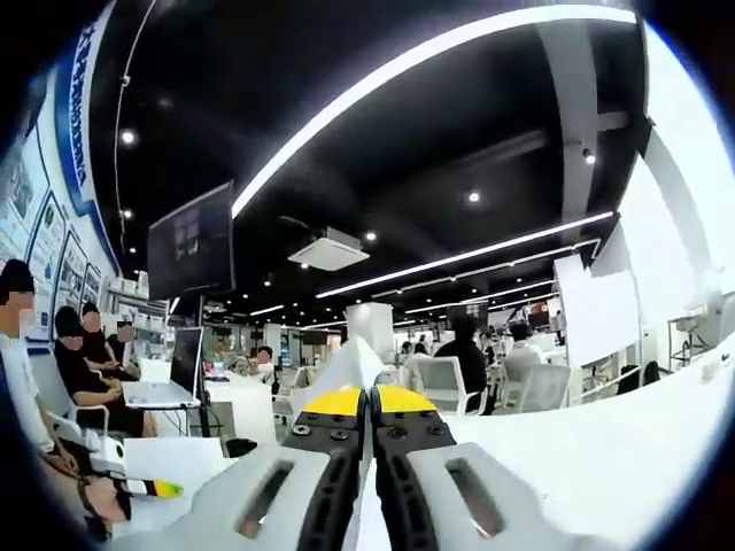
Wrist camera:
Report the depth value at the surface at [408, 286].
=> 5.38 m
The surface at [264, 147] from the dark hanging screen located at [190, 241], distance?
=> 1.88 m
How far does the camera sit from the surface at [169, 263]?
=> 0.71 m
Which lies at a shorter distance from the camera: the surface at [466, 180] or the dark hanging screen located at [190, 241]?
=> the dark hanging screen located at [190, 241]
